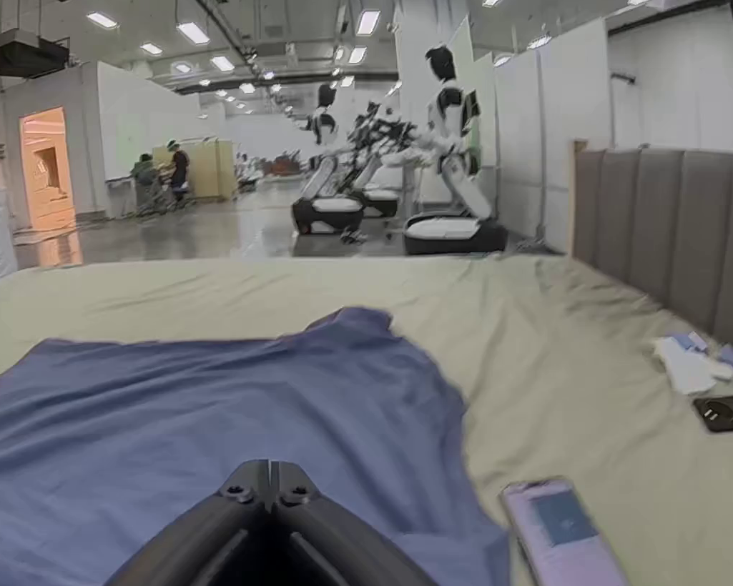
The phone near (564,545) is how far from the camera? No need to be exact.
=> 0.3 m.
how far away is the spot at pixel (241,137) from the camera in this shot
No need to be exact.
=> 7.8 m.
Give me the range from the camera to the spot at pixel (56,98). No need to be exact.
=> 5.5 m.
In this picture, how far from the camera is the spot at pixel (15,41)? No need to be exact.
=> 3.8 m.
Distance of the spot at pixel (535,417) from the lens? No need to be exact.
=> 0.5 m.
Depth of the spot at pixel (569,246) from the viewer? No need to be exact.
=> 1.3 m.
